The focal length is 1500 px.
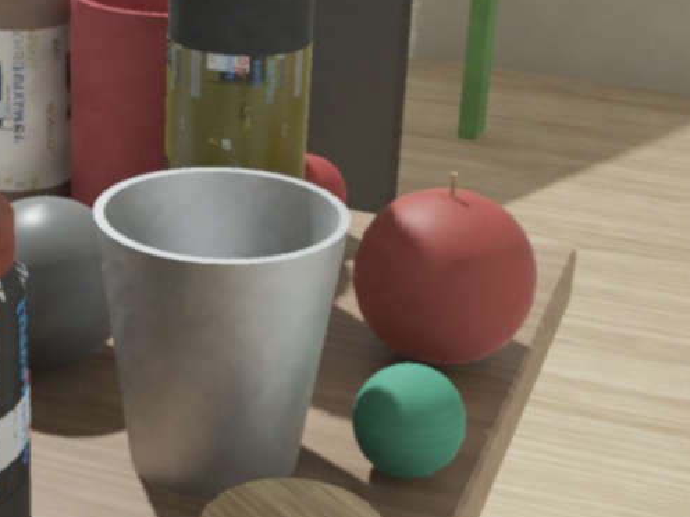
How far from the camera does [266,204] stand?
21.11 inches

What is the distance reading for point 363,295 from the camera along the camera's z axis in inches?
23.37

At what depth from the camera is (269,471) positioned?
51.2 cm

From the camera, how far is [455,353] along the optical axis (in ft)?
1.93

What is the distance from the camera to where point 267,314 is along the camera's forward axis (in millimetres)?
474

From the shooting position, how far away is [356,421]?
51.9cm

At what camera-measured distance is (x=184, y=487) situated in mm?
507

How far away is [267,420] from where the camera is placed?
498 millimetres

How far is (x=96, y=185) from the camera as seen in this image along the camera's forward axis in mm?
694
